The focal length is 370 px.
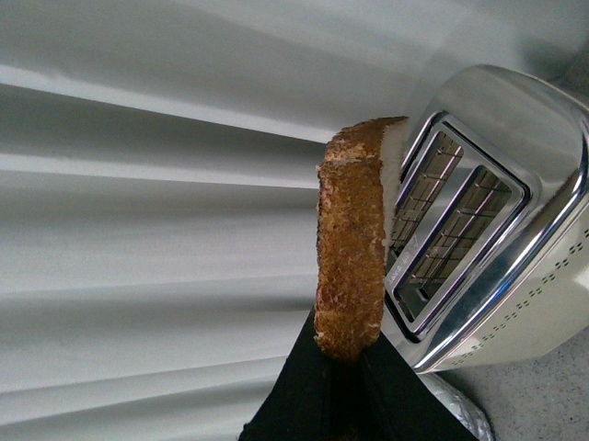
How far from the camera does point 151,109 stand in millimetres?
311

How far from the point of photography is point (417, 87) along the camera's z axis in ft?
1.301

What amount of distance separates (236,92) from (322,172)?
28.1 centimetres

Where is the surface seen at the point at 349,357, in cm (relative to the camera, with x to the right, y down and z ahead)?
(1.1, 2.7, 7.5)

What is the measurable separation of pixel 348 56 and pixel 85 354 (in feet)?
1.445

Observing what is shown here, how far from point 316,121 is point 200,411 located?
1.501 feet

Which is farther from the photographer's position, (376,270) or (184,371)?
(184,371)

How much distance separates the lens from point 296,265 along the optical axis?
47.3 cm

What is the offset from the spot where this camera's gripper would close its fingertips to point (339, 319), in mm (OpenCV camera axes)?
(1, -3, -24)

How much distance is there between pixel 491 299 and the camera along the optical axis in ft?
0.804

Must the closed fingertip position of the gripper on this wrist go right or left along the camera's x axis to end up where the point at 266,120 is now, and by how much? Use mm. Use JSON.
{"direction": "left", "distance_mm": 35}

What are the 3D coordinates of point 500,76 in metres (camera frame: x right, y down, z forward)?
(0.140, -0.101, 0.247)

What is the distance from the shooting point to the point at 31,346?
0.394m

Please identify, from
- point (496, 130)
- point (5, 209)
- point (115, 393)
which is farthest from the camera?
point (115, 393)

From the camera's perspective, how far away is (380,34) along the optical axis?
13.97 inches

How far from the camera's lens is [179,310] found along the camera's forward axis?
0.449 metres

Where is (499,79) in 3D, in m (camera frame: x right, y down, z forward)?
(0.139, -0.100, 0.247)

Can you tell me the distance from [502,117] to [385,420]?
245 mm

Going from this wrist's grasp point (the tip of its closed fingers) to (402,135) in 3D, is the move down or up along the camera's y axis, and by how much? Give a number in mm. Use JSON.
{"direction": "up", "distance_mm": 51}

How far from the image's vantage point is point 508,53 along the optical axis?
390mm

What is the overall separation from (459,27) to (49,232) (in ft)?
1.446

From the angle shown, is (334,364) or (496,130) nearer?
(334,364)

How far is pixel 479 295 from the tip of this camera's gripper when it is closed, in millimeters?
193

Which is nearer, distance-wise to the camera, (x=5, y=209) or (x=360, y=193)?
(x=360, y=193)

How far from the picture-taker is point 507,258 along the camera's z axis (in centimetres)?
23.2

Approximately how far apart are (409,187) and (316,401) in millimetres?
289

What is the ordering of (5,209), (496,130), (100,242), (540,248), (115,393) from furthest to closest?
1. (115,393)
2. (100,242)
3. (5,209)
4. (496,130)
5. (540,248)
